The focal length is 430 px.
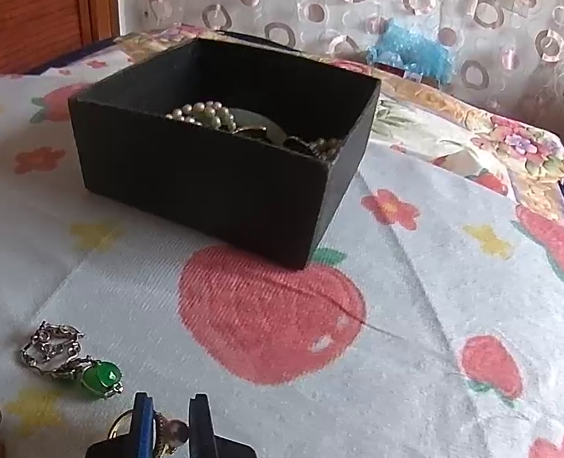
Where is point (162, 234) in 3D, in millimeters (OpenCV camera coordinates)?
(-56, 2, 198)

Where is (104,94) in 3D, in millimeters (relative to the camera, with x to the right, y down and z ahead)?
(-87, -73, 202)

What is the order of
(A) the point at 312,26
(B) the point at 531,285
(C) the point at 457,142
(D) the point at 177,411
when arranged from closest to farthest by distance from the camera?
(D) the point at 177,411
(B) the point at 531,285
(C) the point at 457,142
(A) the point at 312,26

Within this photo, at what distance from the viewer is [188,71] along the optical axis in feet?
0.890

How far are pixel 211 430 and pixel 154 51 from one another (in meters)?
1.246

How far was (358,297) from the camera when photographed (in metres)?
0.187

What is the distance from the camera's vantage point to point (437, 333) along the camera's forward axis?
179 mm

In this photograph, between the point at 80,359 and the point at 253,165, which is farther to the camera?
the point at 253,165

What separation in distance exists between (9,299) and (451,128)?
1.176 meters

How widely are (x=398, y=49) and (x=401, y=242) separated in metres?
1.865

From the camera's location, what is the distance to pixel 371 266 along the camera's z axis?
204 mm

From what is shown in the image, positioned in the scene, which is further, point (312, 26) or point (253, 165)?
point (312, 26)

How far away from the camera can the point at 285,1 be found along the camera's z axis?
1.861 meters

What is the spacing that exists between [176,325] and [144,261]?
39mm

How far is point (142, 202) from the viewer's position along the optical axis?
20.5 cm

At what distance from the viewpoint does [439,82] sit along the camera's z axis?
176.3cm

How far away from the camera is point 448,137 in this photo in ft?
3.479

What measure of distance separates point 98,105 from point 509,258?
0.235 m

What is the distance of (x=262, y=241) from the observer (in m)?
0.189

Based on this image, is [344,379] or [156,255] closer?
[344,379]

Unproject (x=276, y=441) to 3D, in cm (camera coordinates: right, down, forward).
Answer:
(0.1, 6.9, 13.0)

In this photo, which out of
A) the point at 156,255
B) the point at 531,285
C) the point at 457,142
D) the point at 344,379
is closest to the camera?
the point at 344,379
